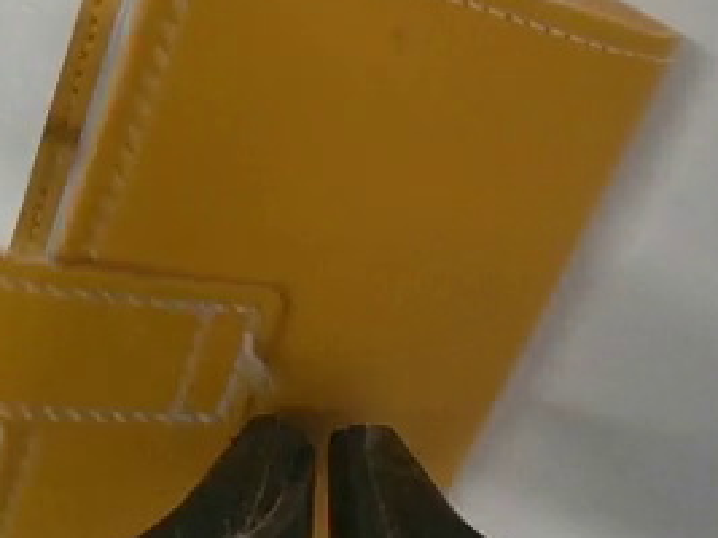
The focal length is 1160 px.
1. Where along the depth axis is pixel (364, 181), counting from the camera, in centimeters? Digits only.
13.8
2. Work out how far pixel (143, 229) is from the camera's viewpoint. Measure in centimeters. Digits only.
13.0
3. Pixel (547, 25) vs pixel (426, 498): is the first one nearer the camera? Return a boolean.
false
